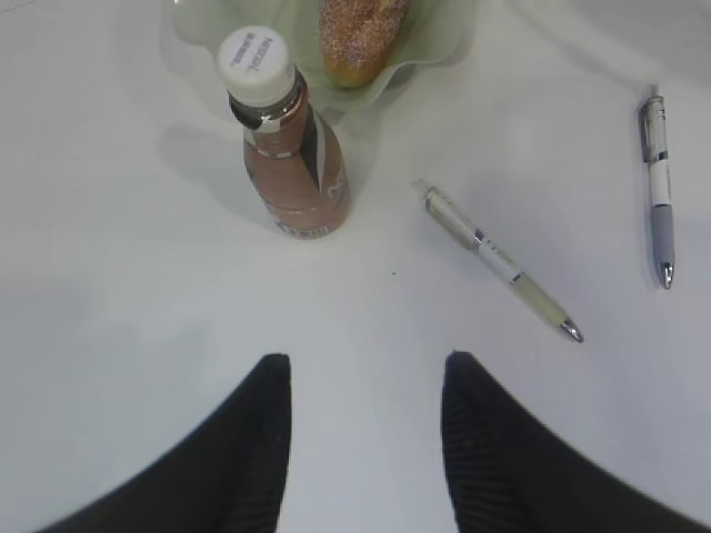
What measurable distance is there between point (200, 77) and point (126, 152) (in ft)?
0.27

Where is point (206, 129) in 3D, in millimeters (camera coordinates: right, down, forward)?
(-114, -91, 418)

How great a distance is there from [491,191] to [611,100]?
0.11 meters

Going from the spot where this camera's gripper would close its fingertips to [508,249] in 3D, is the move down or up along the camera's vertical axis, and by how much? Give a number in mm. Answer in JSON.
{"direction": "up", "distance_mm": 31}

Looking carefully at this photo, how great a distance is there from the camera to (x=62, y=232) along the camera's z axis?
401mm

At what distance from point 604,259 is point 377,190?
0.16m

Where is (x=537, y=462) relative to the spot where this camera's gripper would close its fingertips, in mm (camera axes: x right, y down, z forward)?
(23, -2, -43)

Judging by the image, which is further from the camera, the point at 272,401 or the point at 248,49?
the point at 248,49

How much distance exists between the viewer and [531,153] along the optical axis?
1.276ft

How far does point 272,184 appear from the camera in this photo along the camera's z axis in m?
0.30

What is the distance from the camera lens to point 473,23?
1.404 ft

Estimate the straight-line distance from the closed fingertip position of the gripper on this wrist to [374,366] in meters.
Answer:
0.23

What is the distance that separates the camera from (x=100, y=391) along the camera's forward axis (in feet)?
1.19

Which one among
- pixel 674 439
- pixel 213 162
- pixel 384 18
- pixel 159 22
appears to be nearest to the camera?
pixel 674 439

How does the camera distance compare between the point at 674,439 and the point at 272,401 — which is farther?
the point at 674,439

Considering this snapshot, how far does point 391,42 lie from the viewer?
0.39 m

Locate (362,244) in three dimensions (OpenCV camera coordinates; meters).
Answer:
(0.005, -0.003, 0.378)

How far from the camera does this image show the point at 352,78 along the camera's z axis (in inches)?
15.34

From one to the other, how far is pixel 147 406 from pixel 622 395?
0.974ft

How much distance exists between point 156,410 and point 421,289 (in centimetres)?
18.9

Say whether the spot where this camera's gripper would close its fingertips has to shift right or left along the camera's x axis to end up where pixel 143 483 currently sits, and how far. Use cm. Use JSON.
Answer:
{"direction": "left", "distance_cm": 3.0}

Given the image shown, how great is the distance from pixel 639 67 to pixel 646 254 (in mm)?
145

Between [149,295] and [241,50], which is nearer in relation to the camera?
[241,50]

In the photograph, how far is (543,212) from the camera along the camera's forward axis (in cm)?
37.4

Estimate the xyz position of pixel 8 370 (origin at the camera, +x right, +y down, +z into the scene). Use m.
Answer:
(-0.234, 0.082, 0.372)

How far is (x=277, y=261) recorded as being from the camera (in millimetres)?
379

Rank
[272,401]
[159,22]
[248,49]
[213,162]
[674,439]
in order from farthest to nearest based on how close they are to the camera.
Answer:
[159,22]
[213,162]
[674,439]
[248,49]
[272,401]
